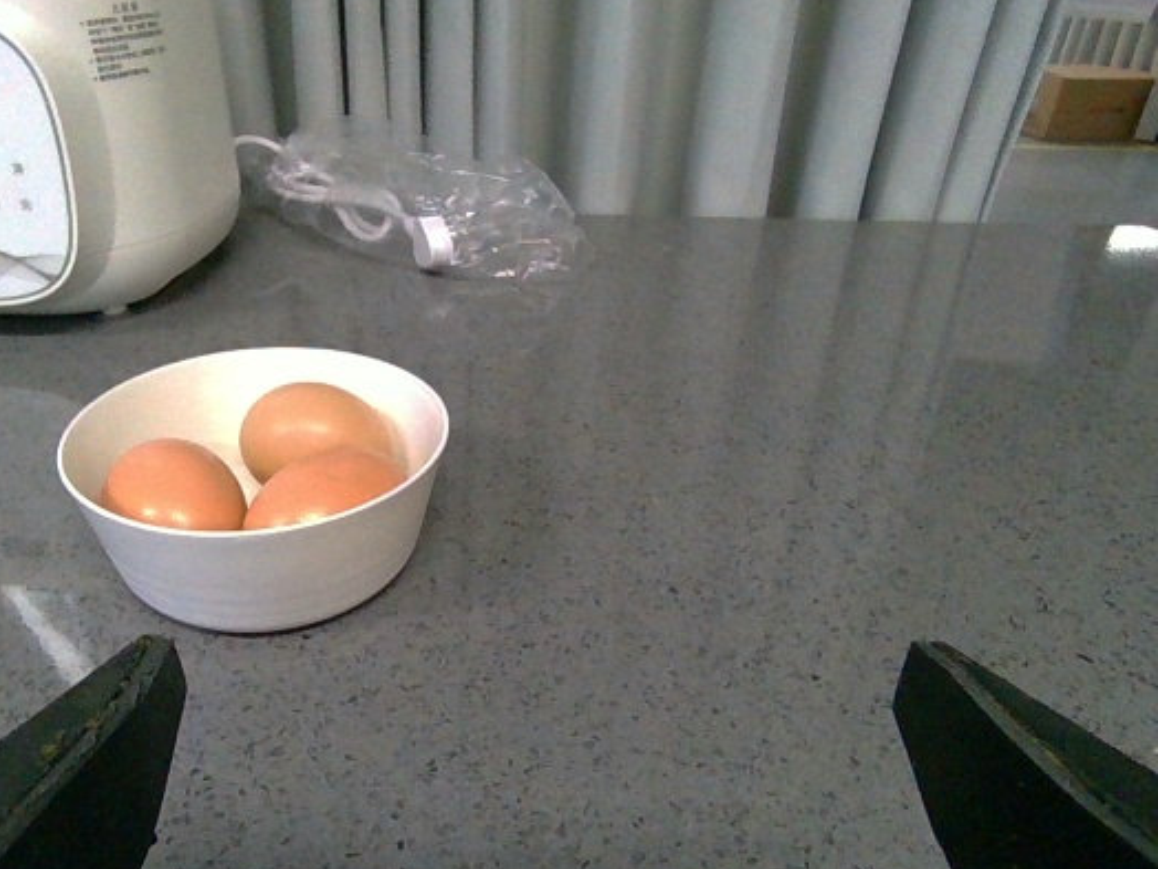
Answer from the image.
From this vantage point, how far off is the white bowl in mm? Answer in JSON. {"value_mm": 238}
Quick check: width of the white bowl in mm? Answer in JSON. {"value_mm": 103}
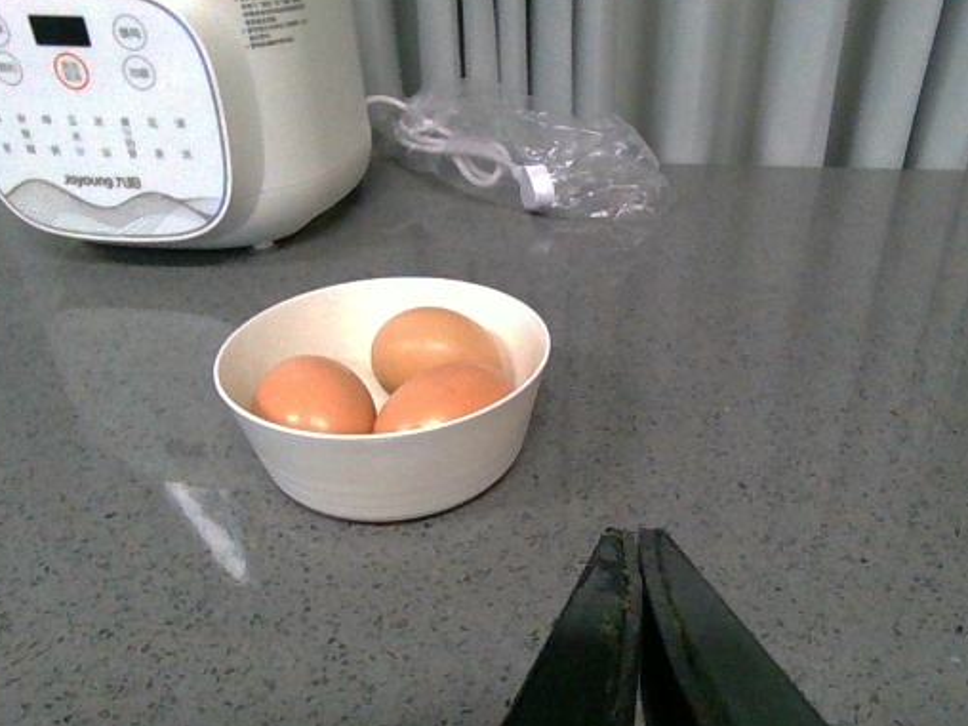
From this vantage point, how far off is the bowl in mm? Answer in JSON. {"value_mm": 242}
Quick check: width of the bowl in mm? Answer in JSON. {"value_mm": 103}
